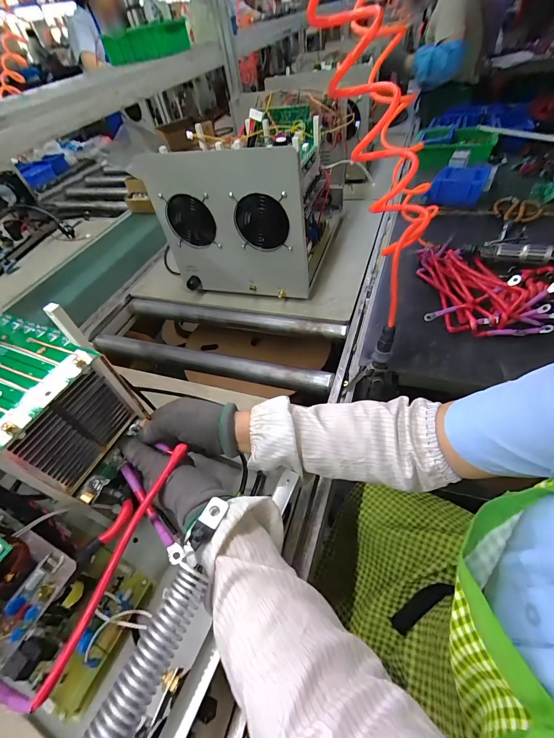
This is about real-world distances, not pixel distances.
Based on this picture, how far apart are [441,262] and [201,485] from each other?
697 mm

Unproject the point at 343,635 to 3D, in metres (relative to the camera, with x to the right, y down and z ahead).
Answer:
(0.053, 0.214, 0.259)

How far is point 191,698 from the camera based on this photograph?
11.77 inches

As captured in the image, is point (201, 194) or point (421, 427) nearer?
point (421, 427)

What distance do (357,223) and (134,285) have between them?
0.664m

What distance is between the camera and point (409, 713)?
0.207 meters

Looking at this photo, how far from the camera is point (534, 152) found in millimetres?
1021

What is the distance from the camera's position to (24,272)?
1046mm

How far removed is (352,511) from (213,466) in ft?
0.998

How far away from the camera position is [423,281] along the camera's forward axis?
0.727 metres

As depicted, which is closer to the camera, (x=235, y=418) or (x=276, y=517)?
(x=276, y=517)

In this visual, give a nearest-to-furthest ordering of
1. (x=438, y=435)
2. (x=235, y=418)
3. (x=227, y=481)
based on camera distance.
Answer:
(x=438, y=435) → (x=235, y=418) → (x=227, y=481)

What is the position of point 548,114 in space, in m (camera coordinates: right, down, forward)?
(1.448, -1.359, 1.722)

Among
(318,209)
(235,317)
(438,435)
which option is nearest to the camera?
(438,435)

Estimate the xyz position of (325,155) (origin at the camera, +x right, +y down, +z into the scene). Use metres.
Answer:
(0.136, -0.601, 0.908)

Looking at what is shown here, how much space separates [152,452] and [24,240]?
116.6 centimetres

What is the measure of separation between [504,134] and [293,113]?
724mm

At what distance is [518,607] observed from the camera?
23.3 cm

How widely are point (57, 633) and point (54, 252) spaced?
3.755 ft

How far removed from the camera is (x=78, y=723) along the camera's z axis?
0.325 meters

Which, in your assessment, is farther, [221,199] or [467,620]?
[221,199]

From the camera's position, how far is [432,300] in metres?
0.709

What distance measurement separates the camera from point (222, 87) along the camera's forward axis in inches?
81.84
